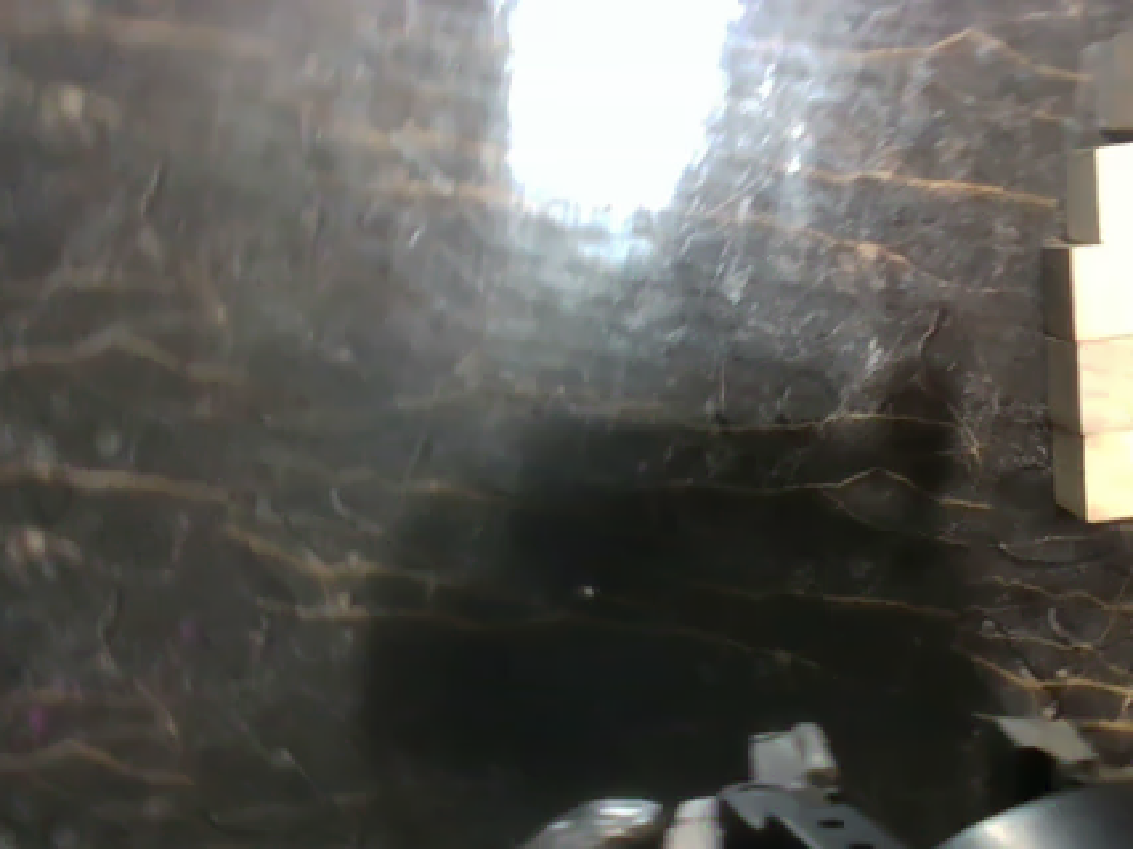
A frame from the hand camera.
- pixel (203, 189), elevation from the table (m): 0.000
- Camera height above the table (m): 0.408
